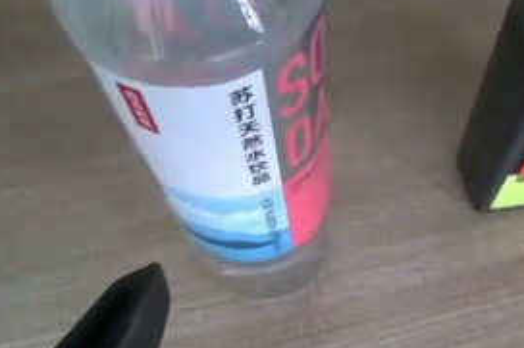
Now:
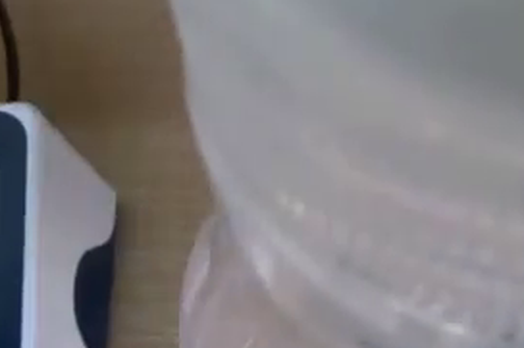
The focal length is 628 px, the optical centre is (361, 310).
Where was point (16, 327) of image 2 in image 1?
out of view
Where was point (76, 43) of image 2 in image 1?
out of view
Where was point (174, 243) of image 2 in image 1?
out of view
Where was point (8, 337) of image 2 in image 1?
out of view
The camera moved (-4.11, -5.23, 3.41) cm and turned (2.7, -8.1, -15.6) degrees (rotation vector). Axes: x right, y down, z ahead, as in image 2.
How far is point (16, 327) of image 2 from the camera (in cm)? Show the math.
Same point in image 1: out of view, so can't triangulate
Depth by eye ≈ 19.3 cm
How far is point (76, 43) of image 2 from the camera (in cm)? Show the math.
Same point in image 1: out of view, so can't triangulate
Depth by eye ≈ 30.9 cm
